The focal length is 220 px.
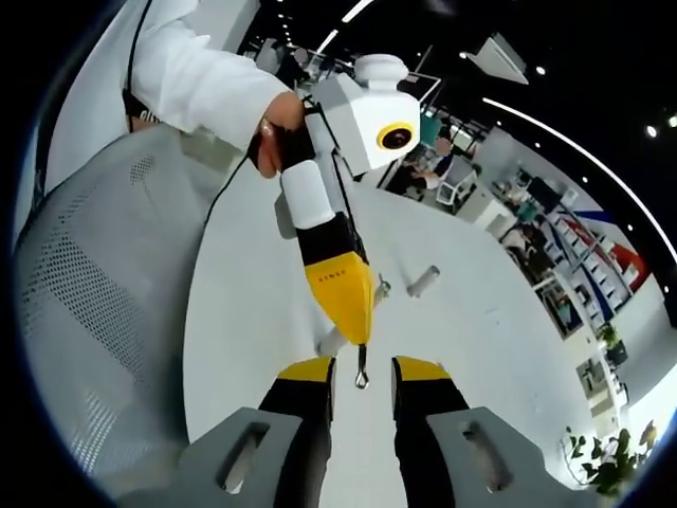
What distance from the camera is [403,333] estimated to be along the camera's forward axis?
11.85 inches

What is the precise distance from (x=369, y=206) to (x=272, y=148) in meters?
0.418

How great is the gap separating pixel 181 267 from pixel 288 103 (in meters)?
0.228

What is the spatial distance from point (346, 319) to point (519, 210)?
420.8 cm

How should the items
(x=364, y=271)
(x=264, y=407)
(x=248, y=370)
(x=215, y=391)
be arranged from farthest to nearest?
(x=248, y=370) > (x=215, y=391) > (x=364, y=271) > (x=264, y=407)

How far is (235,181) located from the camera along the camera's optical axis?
1.263 ft

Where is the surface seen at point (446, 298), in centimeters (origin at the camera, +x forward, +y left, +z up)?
(41.0, -18.7, -7.8)

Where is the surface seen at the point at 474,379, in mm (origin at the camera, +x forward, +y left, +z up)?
(288, -199, -195)

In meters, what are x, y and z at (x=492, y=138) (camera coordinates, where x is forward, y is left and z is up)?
(4.219, -3.526, 3.045)

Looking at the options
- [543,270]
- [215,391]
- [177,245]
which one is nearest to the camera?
[215,391]

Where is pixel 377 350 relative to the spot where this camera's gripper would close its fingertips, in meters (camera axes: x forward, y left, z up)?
(0.138, -0.028, -0.052)

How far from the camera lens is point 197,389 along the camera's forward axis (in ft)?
0.464

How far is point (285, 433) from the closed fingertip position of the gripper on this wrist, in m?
0.080

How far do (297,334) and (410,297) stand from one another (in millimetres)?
206

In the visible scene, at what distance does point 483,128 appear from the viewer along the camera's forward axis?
420.8 cm

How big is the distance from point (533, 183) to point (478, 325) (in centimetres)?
393.9

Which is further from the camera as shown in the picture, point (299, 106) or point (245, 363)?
point (245, 363)

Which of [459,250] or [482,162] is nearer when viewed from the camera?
[459,250]

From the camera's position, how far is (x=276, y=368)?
0.196 m

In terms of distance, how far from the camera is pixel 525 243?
3.253 metres

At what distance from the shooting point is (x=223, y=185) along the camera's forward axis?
36.1 centimetres

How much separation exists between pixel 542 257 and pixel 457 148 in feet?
11.068

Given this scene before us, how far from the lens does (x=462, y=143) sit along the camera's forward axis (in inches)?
182.21

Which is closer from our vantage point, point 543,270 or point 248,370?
point 248,370

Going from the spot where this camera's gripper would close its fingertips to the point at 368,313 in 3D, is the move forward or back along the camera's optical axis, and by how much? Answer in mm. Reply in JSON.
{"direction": "back", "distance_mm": 19}

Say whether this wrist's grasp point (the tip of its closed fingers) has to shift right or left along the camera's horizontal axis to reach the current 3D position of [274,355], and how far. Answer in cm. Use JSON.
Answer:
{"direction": "left", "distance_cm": 8.3}

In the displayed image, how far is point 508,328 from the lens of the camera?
1.449 feet
